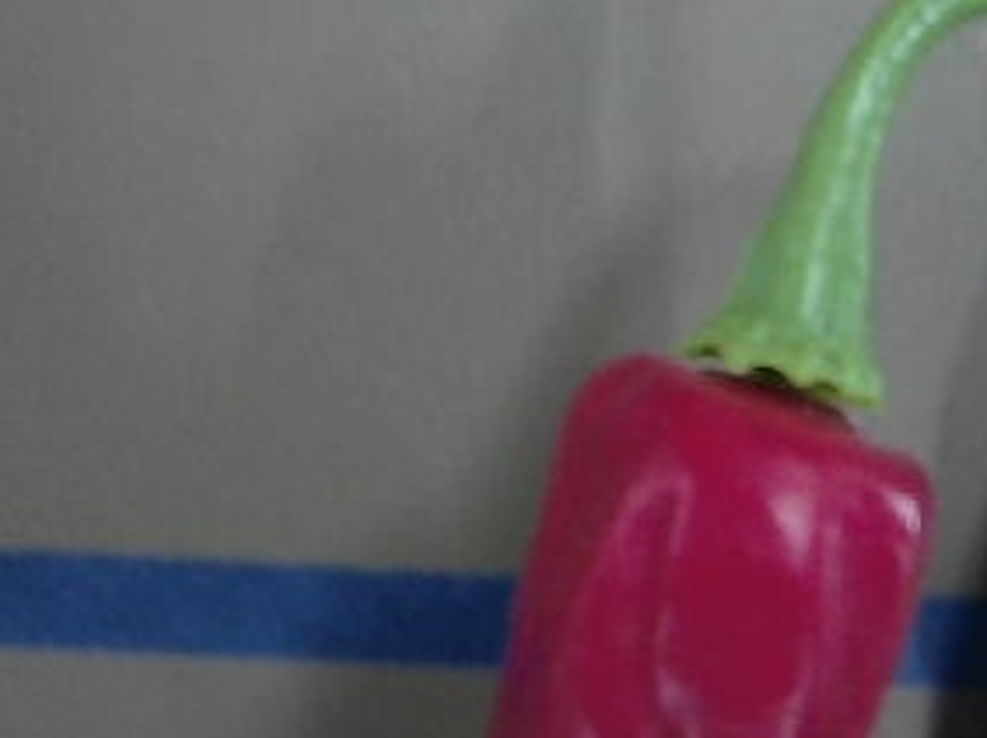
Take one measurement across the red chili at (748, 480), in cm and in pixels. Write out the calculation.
Physical size ≈ 2.9 cm
Edge pixels: (565, 434), (925, 526)
Size in the image = sqrt((925 - 565)^2 + (526 - 434)^2) = 372 px
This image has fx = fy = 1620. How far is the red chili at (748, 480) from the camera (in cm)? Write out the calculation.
Distance from the camera = focal length * physical size / size in the image = 1620 * 2.9 / 372 = 12.6 cm
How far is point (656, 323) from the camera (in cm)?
18.3
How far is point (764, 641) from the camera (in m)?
0.121
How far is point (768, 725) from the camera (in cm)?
12.0
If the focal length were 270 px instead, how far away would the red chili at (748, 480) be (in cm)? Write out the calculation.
Distance from the camera = focal length * physical size / size in the image = 270 * 2.9 / 372 = 2.1 cm
